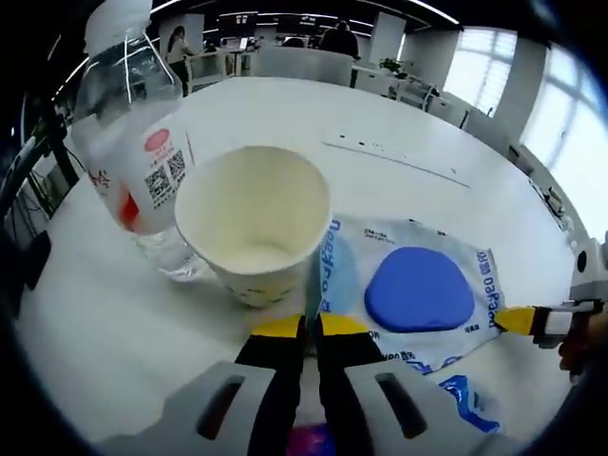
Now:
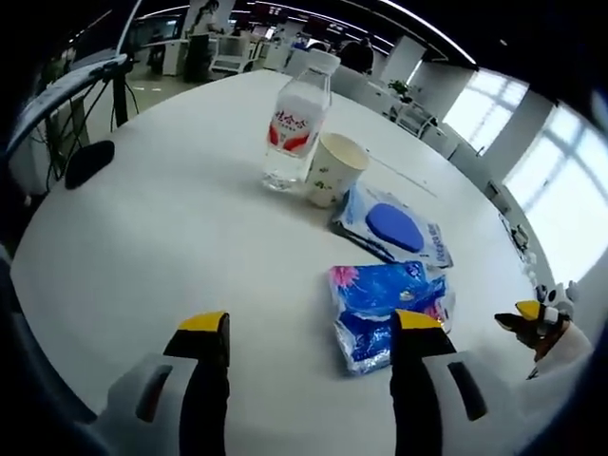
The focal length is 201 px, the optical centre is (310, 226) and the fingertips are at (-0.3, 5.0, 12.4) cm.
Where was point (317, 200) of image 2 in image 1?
[249, 301]
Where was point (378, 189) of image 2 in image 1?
[390, 219]
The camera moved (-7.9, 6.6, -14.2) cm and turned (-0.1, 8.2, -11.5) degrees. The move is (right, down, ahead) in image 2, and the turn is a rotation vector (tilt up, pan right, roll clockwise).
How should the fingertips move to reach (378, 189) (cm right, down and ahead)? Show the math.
Same point in image 1: (390, 219)
Lens distortion: small
Corrected for the turn = (390, 219) rotated by (0.1, -8.2, 11.5) degrees = (358, 232)
Parallax in y = 232 − 189 = 43 px
Pixels from centre = 232 − 226 = 6 px
Depth = (focal length × move down − pixels from centre × move ahead) / parallax = (201 × 6.6 − 6 × (-14.2)) / 43 = (1326.6 − (-85.2)) / 43 = 1411.8 / 43 = 32.8 cm
Right of the camera ≈ 11.7 cm
Down from the camera ≈ -6.4 cm
From the fingertips = (right, down, depth) − fingertips = (11.7, -6.4, 32.8) − (-0.3, 5.0, 12.4) = (12.0, -11.4, 20.4) cm
Is that point where the fingertips would close? no
